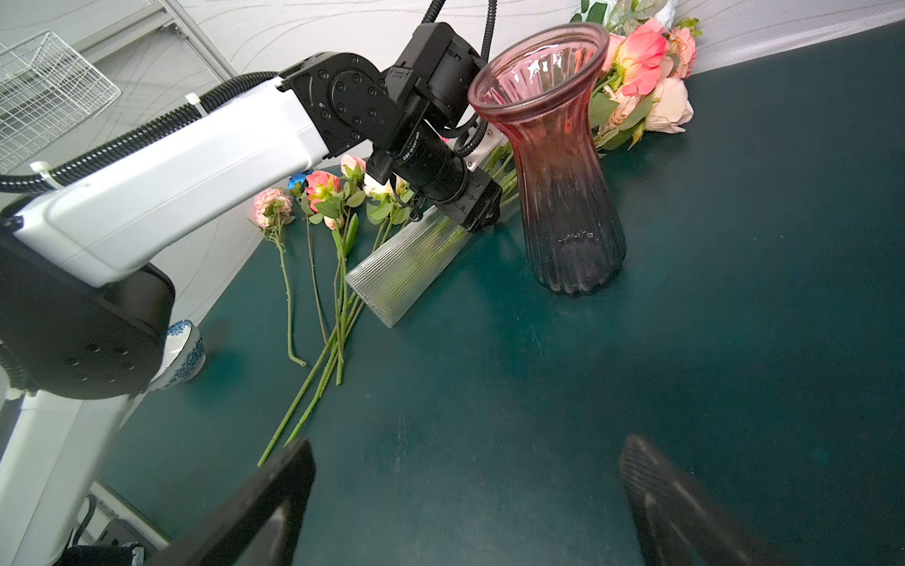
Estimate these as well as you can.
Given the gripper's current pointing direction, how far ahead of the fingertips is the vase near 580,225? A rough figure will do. 22 centimeters
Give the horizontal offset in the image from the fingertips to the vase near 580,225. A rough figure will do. 11 centimeters to the right
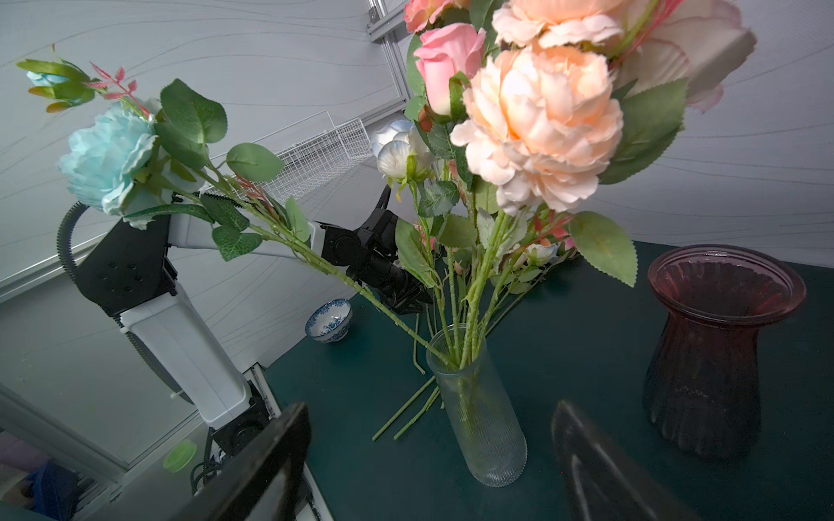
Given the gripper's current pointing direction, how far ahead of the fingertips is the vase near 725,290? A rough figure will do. 18 centimeters
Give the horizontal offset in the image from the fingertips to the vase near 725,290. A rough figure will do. 29 centimeters to the right
